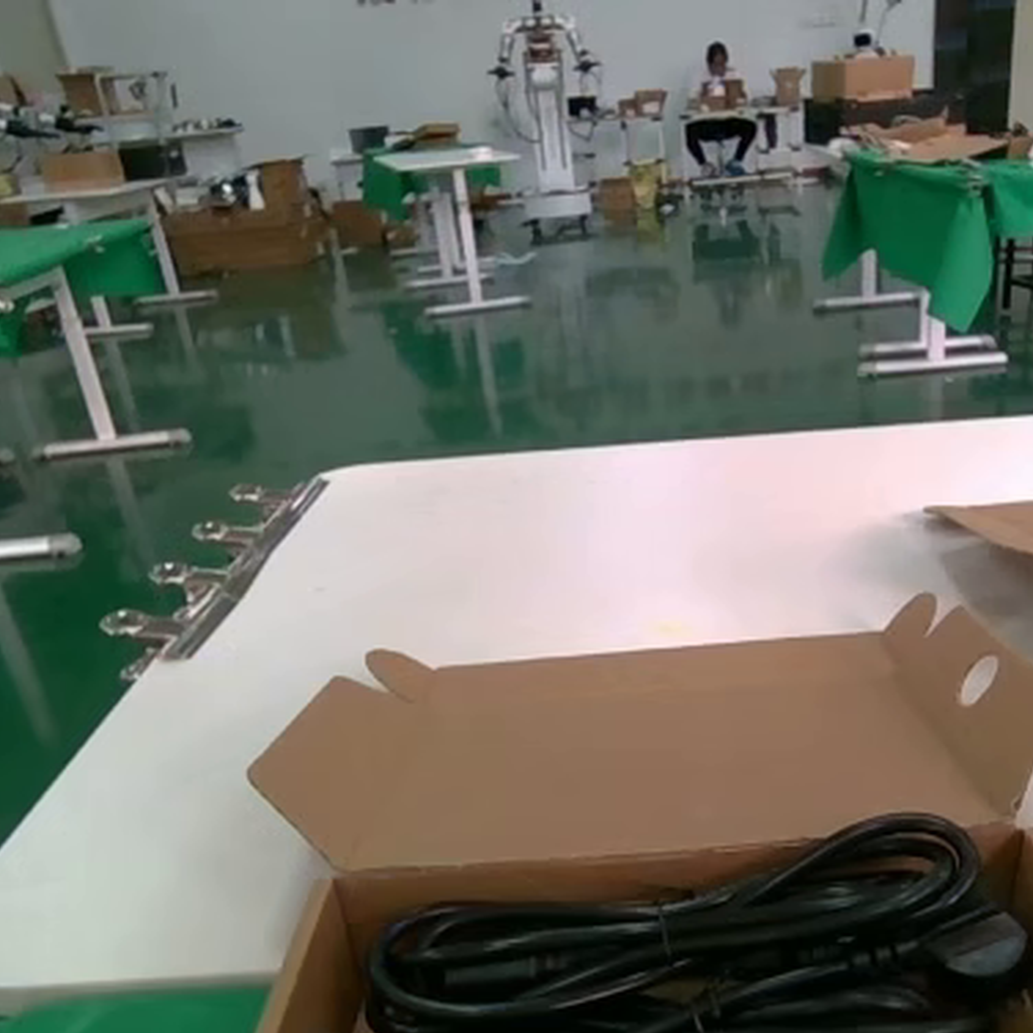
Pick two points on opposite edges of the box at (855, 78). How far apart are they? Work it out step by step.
Real span ≈ 47.8 cm
Endpoints: (811, 78), (913, 78)
Apparent span = 913 − 811 = 102 px
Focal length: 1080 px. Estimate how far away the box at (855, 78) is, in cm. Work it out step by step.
Distance from the camera = focal length × real span ÷ apparent span = 1080 × 47.8 ÷ 102 = 506.1 cm
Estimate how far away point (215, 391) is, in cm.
389.5
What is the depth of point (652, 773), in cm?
41.6
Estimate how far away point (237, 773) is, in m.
0.483
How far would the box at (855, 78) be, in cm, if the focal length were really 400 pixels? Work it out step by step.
Distance from the camera = focal length × real span ÷ apparent span = 400 × 47.8 ÷ 102 = 187.5 cm
